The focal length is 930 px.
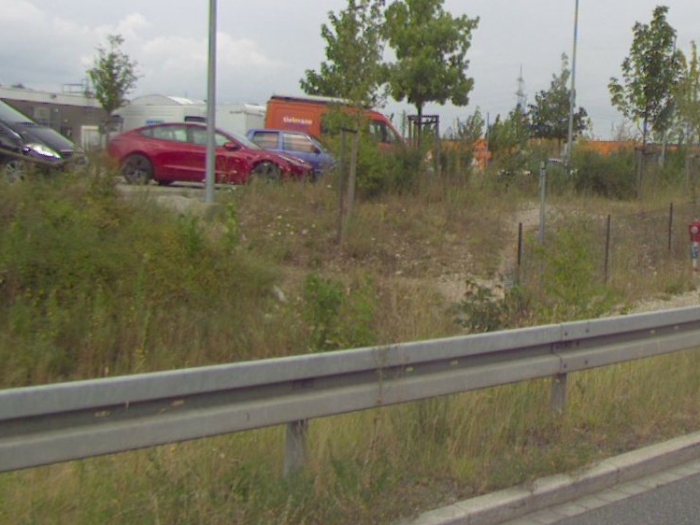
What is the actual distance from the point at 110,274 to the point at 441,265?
5.44 m

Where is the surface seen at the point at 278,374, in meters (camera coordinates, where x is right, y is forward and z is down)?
(-0.94, 13.32, 1.48)

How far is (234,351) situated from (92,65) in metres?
25.2

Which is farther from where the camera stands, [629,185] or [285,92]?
[629,185]

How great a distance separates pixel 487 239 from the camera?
17.3 meters

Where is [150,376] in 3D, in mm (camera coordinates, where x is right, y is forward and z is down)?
(-2469, 12398, 1370)

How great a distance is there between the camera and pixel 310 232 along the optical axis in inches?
660

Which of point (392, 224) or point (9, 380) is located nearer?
point (9, 380)

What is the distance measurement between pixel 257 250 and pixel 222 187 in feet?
11.8

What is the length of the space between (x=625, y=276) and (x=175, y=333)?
6957 mm

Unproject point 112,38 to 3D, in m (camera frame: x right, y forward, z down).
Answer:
(-8.67, 35.68, -8.05)

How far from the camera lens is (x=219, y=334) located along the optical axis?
13421 millimetres

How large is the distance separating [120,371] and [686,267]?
10.1m

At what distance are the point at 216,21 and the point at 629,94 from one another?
1817 centimetres

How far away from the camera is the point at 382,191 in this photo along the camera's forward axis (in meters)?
19.6

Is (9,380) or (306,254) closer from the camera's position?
(9,380)

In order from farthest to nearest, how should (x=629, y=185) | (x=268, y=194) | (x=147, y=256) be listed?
(x=629, y=185) > (x=268, y=194) > (x=147, y=256)

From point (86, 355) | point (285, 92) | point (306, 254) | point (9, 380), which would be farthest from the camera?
point (285, 92)

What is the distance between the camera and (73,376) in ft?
37.2

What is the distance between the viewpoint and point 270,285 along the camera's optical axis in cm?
1495

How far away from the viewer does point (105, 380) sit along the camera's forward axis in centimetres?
1168

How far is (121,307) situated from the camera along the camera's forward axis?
42.6ft

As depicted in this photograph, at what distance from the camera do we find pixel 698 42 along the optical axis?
973 inches
